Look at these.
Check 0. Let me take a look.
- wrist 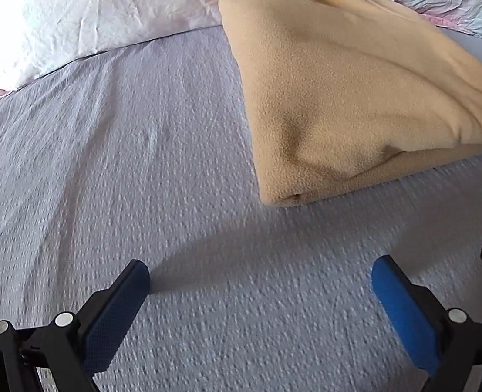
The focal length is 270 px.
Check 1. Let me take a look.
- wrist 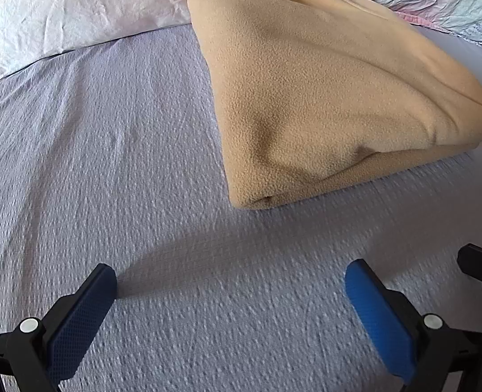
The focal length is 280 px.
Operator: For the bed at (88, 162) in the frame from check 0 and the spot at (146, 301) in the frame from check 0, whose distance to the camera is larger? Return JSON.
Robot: {"answer": "bed at (88, 162) in the frame from check 0"}
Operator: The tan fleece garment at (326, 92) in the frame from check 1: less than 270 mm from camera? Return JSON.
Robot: {"answer": true}
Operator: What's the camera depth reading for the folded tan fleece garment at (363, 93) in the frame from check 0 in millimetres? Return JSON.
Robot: {"answer_mm": 113}
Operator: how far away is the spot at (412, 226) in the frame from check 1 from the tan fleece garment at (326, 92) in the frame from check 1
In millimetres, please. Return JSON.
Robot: {"answer_mm": 84}
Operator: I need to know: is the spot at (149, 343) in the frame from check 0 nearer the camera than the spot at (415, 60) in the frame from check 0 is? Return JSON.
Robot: {"answer": true}
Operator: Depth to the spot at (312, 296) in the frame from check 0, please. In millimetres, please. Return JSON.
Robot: {"answer_mm": 107}
